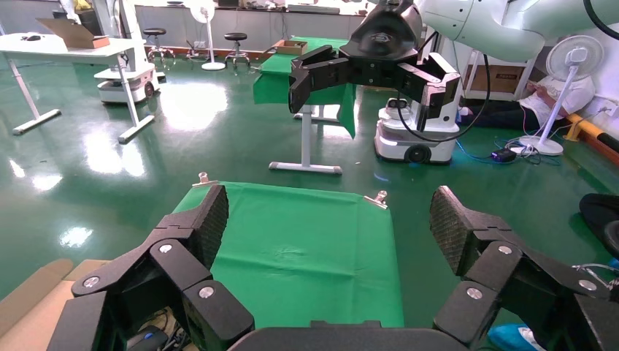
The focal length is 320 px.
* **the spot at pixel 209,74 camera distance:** 4.5 m
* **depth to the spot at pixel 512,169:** 2.5 m
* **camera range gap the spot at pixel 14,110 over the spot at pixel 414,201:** 1.1 m
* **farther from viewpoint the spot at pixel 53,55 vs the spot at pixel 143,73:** The spot at pixel 143,73
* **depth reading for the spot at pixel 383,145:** 2.5 m
